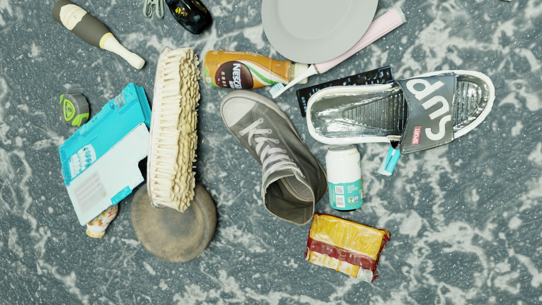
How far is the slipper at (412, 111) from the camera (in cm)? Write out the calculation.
Edge pixels: (307, 127), (494, 99)
Real size across the view ≈ 27.3 cm
Size in the image = √((494 - 307)² + (127 - 99)²) = 189 px
Focal length ≈ 390 px
Distance = focal length × real size / size in the image = 390 × 27.3 / 189 = 56.3 cm
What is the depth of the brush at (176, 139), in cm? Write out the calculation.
Edge pixels: (178, 48), (169, 207)
Real size across the view ≈ 26.1 cm
Size in the image = √((178 - 169)² + (207 - 48)²) = 159 px
Distance = focal length × real size / size in the image = 390 × 26.1 / 159 = 64.0 cm
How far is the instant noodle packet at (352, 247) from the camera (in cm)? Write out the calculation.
Edge pixels: (308, 237), (380, 257)
Real size across the view ≈ 12.7 cm
Size in the image = √((380 - 308)² + (257 - 237)²) = 75 px
Distance = focal length × real size / size in the image = 390 × 12.7 / 75 = 66.0 cm
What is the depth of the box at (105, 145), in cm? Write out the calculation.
Edge pixels: (132, 83), (82, 225)
Real size across the view ≈ 27.5 cm
Size in the image = √((132 - 82)² + (225 - 83)²) = 151 px
Distance = focal length × real size / size in the image = 390 × 27.5 / 151 = 71.0 cm
